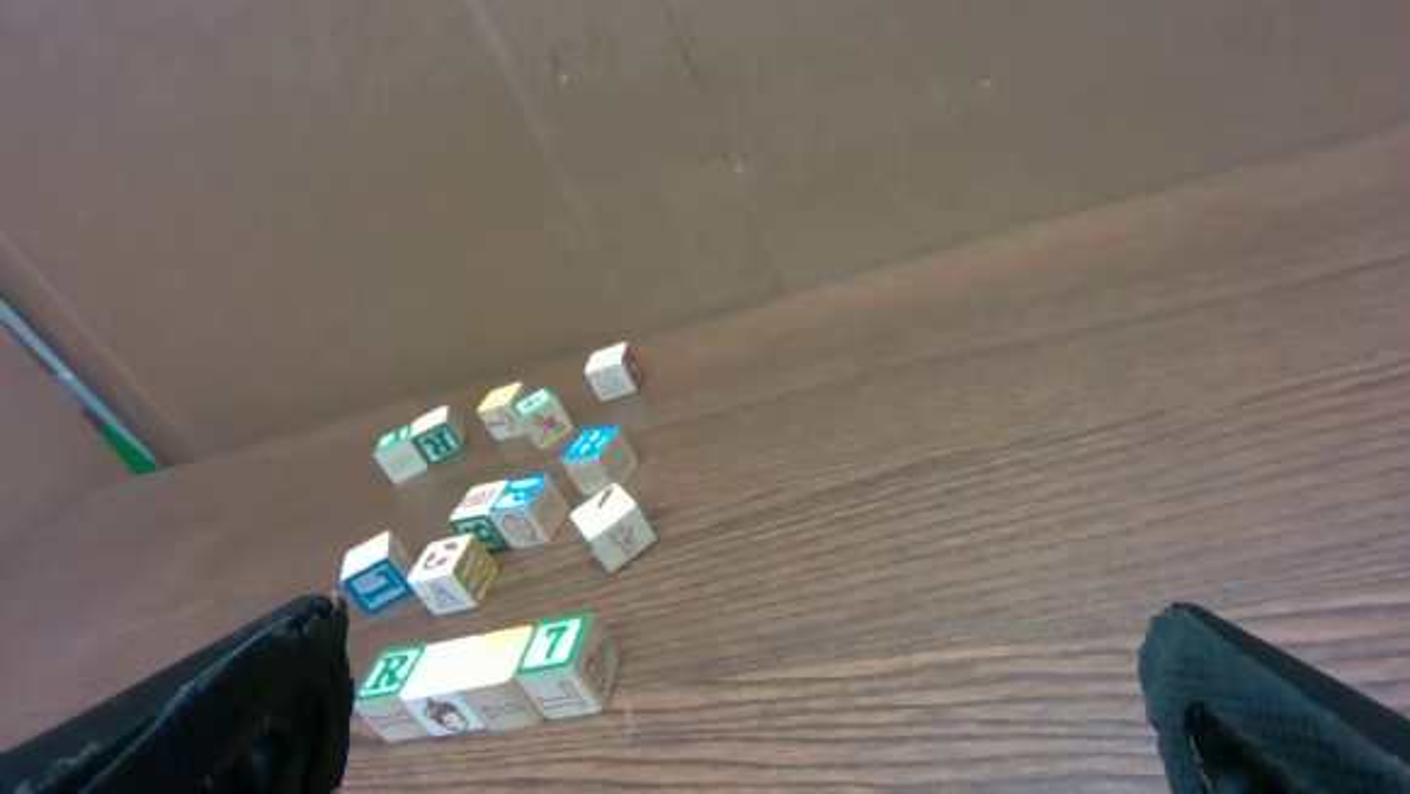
| gripper opening for the white cube at (612, 523) | 3.0 centimetres. |
| distance between the white cube at (612, 523) and the green-lettered cube at (384, 712) | 13.1 centimetres. |
| depth of the green-lettered cube at (384, 712) | 35.5 centimetres. |
